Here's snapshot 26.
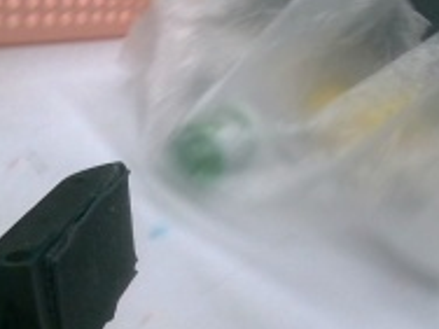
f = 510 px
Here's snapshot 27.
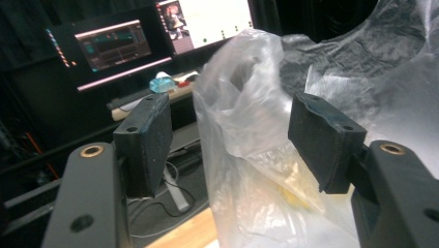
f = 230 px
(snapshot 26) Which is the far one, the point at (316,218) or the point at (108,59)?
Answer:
point at (108,59)
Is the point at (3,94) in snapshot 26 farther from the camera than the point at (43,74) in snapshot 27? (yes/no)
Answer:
No
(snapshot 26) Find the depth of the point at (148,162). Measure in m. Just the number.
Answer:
0.332
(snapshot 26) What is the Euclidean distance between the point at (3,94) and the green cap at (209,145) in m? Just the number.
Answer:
0.153
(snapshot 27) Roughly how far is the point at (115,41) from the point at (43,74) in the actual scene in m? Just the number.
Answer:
0.600
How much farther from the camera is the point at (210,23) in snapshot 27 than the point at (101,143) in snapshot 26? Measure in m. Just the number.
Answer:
1.178
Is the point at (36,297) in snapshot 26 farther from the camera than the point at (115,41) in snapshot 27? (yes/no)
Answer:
No
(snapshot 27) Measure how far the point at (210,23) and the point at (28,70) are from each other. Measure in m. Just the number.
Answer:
1.239
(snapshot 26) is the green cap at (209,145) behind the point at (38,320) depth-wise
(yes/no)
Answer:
Yes
